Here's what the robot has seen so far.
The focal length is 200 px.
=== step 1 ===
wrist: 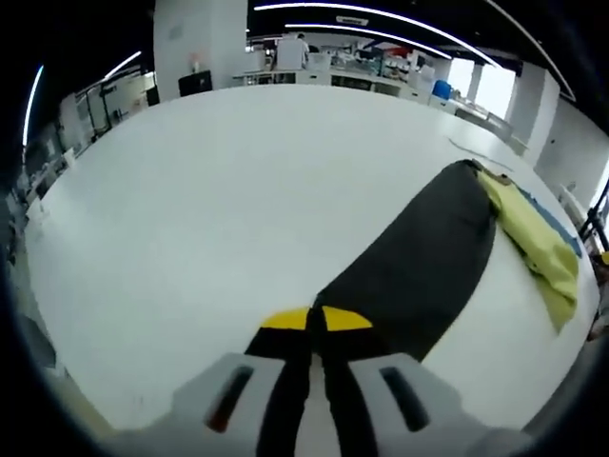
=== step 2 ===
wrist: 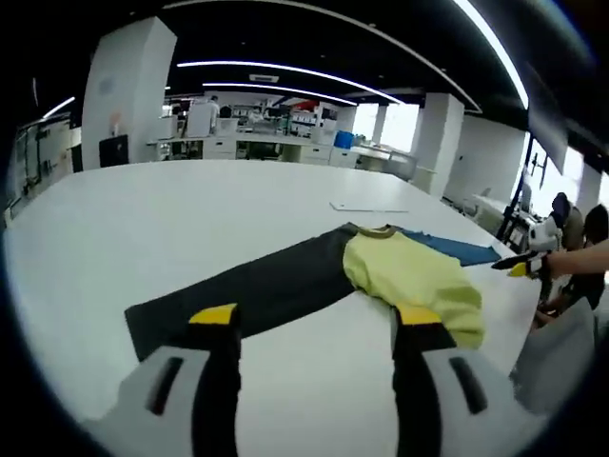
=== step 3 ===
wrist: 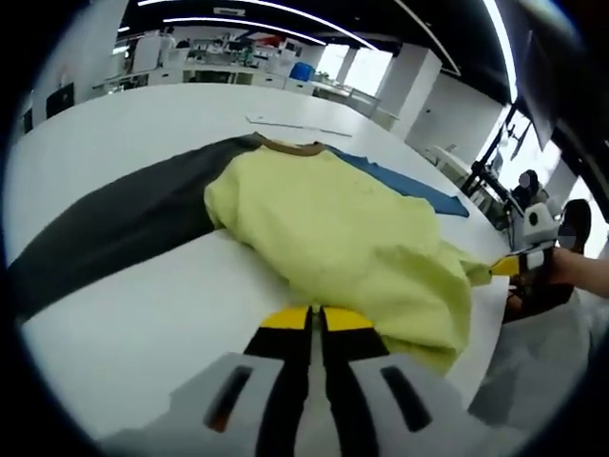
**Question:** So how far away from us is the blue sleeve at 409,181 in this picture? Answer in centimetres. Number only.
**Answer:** 41.4

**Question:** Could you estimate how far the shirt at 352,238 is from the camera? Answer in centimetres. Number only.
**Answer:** 16.4

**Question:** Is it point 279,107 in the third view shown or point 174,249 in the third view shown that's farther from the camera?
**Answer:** point 279,107 in the third view shown

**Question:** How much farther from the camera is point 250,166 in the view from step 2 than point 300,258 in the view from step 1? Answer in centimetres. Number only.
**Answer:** 68.1

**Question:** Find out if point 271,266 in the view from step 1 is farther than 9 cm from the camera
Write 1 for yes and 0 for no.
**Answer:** 1

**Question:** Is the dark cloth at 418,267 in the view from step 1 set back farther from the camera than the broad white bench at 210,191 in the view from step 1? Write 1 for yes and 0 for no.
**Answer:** 0

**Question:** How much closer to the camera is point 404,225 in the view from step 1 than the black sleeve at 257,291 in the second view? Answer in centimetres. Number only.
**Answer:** 7.6

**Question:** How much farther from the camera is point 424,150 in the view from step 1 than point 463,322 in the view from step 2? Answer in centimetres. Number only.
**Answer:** 13.6

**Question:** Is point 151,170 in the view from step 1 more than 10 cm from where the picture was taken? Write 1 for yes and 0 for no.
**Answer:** 1

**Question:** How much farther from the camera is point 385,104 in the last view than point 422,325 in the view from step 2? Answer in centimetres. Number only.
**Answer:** 369.0

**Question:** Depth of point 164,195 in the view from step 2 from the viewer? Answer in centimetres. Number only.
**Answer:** 46.6

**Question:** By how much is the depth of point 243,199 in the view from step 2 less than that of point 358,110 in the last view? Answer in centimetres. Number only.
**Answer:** 190.8

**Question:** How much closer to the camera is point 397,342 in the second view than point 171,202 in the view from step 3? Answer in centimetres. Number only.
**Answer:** 7.2

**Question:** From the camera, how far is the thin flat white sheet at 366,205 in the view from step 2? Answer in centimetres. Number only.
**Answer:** 63.3

